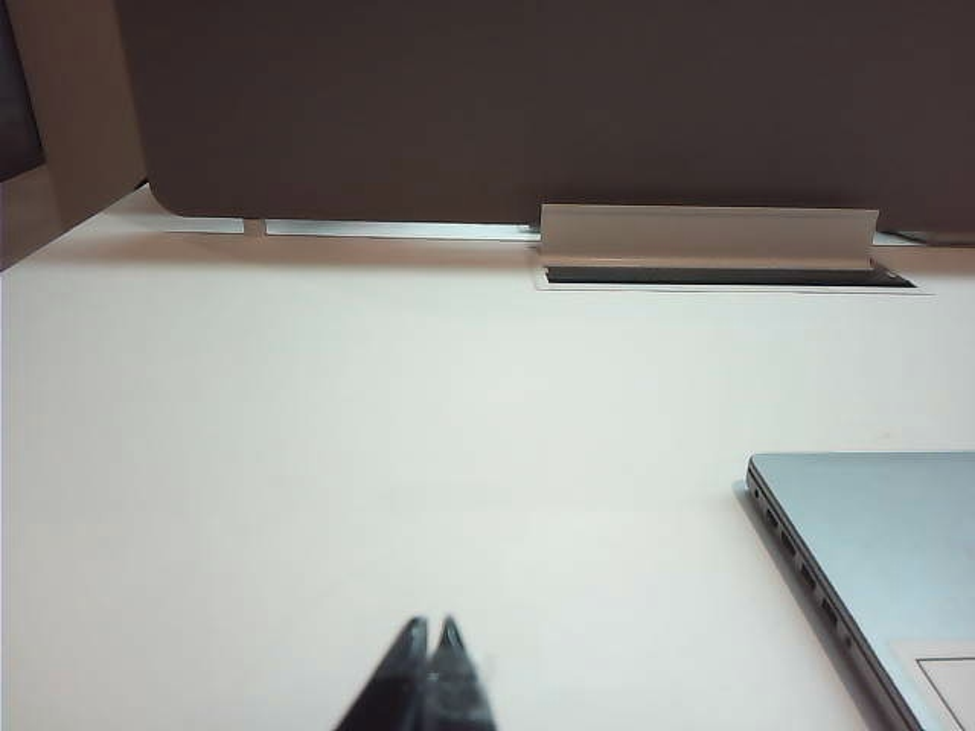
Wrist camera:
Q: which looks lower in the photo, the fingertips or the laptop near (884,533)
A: the fingertips
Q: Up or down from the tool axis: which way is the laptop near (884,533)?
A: down
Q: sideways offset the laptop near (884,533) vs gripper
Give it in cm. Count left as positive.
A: -19.0
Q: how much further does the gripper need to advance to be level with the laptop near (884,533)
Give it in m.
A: 0.189
